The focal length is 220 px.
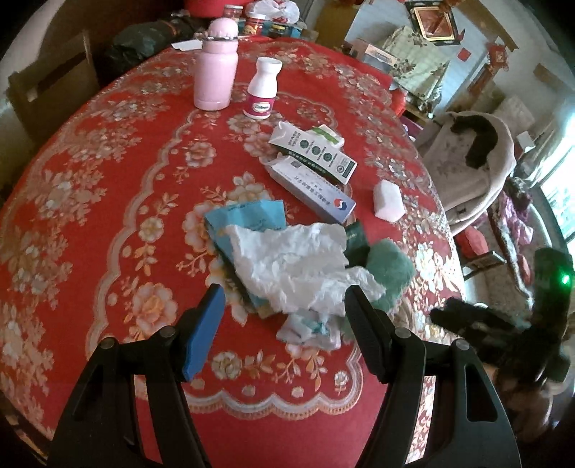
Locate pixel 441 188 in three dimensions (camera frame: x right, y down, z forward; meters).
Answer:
(0.684, -0.205, 0.772)

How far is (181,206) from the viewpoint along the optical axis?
225mm

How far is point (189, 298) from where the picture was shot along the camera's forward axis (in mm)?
182

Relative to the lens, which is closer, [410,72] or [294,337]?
[294,337]

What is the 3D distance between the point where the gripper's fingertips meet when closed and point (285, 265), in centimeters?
4.3

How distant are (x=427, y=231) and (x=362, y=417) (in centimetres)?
30.9

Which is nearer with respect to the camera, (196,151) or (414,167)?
(196,151)

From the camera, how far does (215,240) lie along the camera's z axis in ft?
0.698

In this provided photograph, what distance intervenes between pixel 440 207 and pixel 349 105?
0.347m

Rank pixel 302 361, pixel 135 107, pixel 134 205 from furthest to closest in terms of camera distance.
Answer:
pixel 135 107
pixel 134 205
pixel 302 361

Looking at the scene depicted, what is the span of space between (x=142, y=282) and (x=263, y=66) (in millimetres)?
326

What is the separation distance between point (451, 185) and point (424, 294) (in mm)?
727

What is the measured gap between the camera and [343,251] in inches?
8.20

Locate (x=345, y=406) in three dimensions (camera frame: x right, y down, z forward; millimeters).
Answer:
(61, 170, 166)

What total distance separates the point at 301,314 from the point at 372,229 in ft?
0.589

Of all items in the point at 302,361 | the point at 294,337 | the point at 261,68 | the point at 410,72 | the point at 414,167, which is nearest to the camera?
the point at 294,337

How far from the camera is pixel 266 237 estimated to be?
0.632 feet

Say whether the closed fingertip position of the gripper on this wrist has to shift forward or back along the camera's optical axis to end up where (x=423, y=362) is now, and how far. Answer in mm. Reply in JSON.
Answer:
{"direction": "back", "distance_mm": 75}

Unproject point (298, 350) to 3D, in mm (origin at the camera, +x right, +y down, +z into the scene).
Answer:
(13, 107, 187)

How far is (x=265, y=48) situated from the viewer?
57.8 centimetres

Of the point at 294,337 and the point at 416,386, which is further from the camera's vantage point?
the point at 294,337

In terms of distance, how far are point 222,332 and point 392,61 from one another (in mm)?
981

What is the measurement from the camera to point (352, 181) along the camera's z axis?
12.85 inches

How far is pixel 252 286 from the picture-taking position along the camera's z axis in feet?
0.521

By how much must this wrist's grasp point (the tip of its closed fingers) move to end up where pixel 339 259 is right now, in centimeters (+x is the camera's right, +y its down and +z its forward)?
(5.0, -1.3, 6.5)

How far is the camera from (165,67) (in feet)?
1.290

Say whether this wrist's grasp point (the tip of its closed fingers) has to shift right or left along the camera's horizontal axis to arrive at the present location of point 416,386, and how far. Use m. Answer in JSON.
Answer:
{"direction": "right", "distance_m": 0.041}
